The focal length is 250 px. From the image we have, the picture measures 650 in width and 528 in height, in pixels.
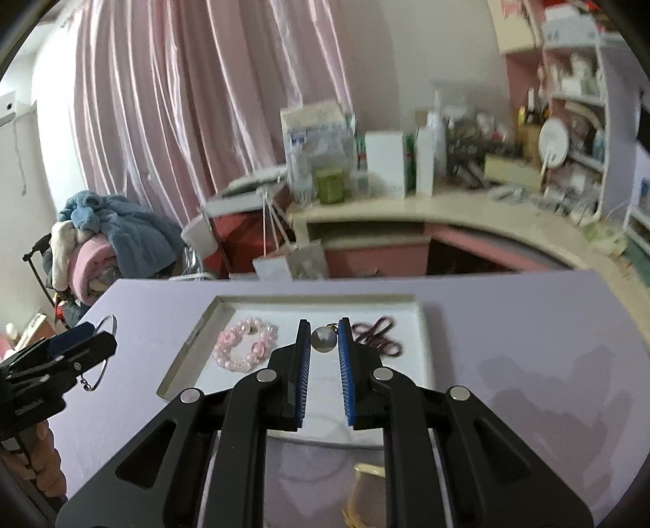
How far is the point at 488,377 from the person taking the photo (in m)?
0.209

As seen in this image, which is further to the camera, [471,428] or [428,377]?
[428,377]

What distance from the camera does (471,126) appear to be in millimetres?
703

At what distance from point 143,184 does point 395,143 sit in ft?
4.075

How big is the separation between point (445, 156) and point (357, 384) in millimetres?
912

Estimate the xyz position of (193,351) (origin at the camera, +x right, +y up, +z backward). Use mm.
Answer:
(-179, -121, -296)

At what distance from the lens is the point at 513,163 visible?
24.22 inches

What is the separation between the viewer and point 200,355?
29.8cm

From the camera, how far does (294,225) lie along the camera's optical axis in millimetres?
683

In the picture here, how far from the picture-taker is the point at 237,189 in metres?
0.741

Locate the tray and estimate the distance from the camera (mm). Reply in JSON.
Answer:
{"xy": [317, 301], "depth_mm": 341}

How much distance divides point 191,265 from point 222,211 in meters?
0.327

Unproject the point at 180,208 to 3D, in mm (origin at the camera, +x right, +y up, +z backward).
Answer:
(-713, 275, -1078)

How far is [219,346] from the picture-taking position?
0.301 meters

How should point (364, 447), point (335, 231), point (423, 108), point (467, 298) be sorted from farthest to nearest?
point (423, 108), point (335, 231), point (467, 298), point (364, 447)

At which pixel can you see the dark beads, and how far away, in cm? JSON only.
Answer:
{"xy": [378, 333], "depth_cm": 29.1}

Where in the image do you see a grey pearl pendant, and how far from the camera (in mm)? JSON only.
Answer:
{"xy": [324, 338], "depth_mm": 124}

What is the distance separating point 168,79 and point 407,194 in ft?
3.562

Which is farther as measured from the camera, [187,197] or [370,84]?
[187,197]

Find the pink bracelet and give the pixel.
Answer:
[246,343]

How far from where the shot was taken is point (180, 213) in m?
1.091
